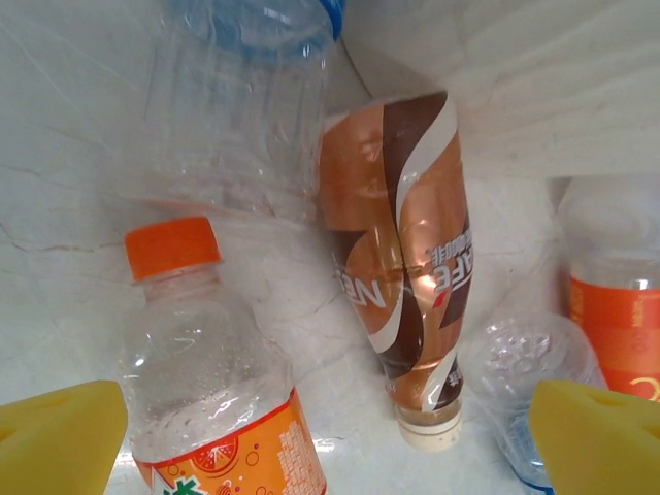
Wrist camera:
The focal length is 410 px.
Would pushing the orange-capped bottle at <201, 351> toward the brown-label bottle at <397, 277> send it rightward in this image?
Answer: yes
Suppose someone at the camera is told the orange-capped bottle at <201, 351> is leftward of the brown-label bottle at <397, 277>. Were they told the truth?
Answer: yes
